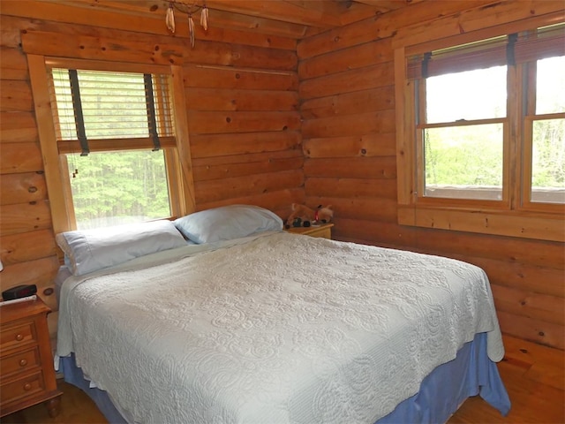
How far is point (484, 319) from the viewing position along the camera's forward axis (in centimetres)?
206

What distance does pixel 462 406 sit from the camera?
2.18 meters

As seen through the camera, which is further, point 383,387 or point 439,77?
point 439,77

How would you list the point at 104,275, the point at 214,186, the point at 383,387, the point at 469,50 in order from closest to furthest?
the point at 383,387 → the point at 104,275 → the point at 469,50 → the point at 214,186

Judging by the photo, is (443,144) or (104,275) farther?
(443,144)

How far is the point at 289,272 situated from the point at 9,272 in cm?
168

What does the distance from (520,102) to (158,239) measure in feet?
7.93

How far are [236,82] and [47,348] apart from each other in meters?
2.37

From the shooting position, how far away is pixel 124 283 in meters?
2.18

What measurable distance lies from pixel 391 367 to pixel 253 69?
283 centimetres

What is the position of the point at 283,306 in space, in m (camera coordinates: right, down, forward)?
(0.01, 0.39, 1.74)

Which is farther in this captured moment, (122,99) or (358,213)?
(358,213)

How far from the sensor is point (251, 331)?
1.53 meters

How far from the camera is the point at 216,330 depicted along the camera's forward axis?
5.08 feet

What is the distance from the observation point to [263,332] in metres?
1.51

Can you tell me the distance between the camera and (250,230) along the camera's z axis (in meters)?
3.04

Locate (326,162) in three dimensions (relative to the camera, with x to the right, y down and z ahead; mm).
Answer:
(400, -449, 3859)

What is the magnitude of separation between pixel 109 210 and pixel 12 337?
41.2 inches

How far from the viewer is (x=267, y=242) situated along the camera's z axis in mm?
2873

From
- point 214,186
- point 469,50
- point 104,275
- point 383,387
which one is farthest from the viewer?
point 214,186

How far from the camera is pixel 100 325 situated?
1.88m

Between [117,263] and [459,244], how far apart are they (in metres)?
2.32

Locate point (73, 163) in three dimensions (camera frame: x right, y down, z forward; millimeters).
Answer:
(-1354, -312, 2732)
